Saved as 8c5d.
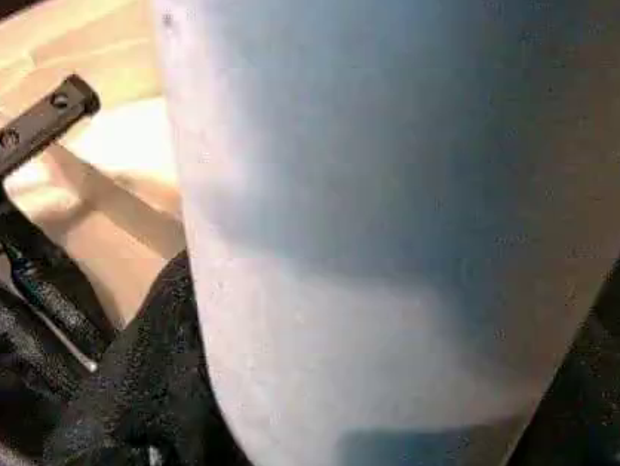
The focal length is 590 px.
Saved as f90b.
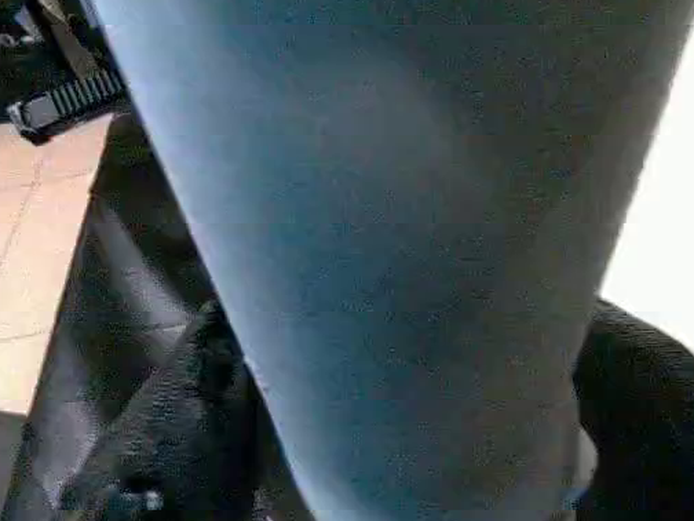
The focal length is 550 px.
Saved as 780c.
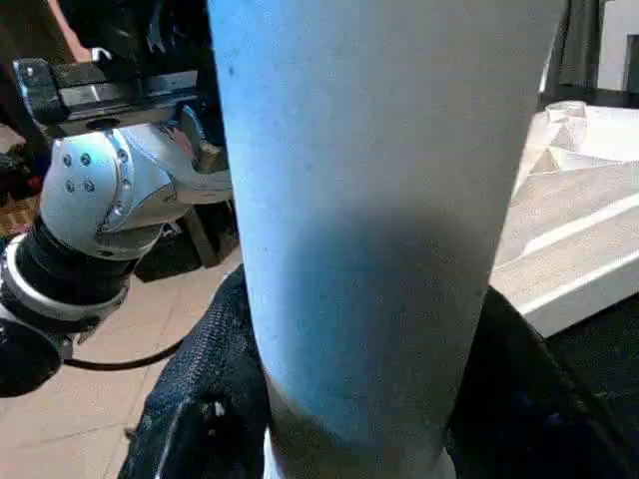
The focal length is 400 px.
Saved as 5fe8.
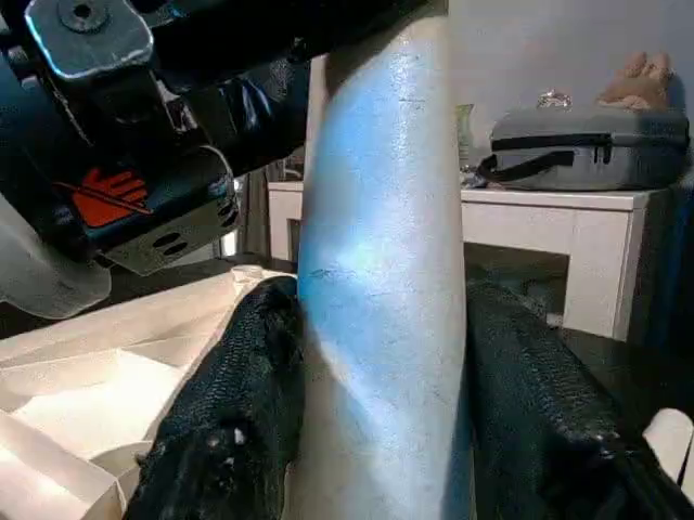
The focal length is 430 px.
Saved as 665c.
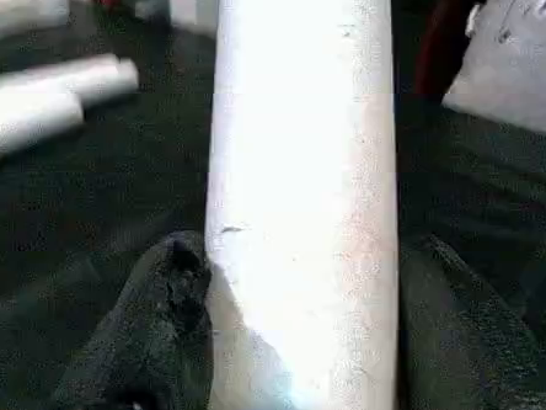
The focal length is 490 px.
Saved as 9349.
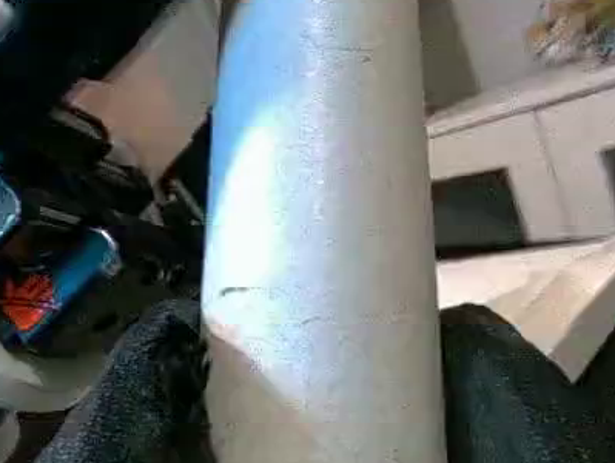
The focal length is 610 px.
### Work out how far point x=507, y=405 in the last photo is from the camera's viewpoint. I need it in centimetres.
approximately 7.7cm

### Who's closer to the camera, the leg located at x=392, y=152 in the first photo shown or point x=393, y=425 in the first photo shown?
the leg located at x=392, y=152 in the first photo shown

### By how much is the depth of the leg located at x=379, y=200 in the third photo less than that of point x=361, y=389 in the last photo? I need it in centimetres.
3.5cm

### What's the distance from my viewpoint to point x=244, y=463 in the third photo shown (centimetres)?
approximately 6.9cm

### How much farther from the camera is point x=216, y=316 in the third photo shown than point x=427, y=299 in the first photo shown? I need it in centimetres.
2.4cm

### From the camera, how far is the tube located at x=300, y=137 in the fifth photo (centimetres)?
approximately 9.5cm

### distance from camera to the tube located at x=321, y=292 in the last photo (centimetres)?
approximately 8.8cm

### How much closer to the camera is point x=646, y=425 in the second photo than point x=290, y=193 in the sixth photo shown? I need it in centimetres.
2.7cm

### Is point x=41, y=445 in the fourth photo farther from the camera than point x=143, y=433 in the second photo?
yes

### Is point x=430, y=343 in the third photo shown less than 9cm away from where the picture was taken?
yes

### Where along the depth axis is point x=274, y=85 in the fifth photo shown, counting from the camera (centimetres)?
approximately 10.0cm

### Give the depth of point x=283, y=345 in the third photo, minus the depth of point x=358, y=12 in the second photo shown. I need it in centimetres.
2.9cm

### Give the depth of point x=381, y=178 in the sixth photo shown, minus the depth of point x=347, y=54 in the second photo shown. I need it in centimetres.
6.2cm

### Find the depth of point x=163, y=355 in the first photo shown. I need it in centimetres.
approximately 7.8cm

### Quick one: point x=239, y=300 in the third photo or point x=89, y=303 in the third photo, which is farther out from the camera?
point x=89, y=303 in the third photo

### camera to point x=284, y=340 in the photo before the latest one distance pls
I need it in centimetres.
approximately 8.4cm

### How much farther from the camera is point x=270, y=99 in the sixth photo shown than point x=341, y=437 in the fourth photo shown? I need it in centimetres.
2.1cm

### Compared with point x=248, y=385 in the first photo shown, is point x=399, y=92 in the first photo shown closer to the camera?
yes

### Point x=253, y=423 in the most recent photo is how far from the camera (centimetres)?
approximately 8.3cm

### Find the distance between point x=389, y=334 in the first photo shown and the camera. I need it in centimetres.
approximately 5.5cm

